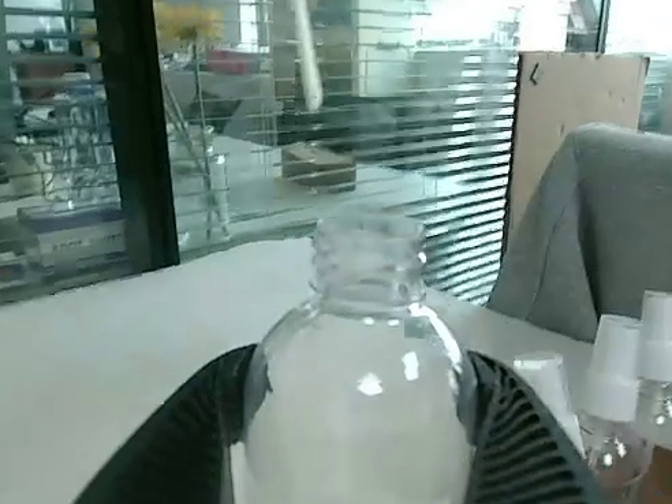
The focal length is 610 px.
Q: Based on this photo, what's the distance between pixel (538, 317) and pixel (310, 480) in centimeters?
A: 55.4
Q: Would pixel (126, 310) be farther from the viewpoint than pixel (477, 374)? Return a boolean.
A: true
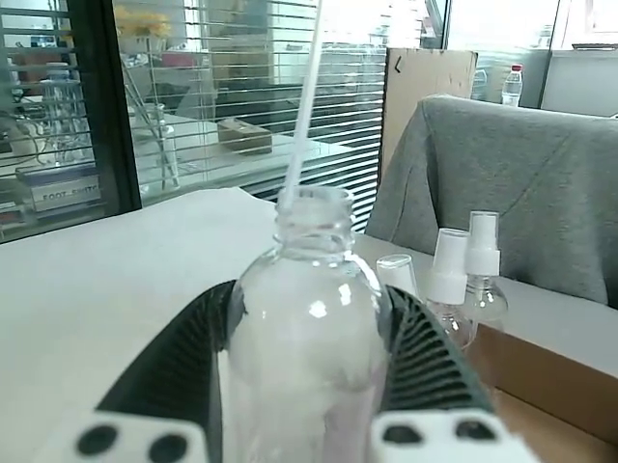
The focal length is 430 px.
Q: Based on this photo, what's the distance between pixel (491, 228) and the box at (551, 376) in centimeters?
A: 13.0
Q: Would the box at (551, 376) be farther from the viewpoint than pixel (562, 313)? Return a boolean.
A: false
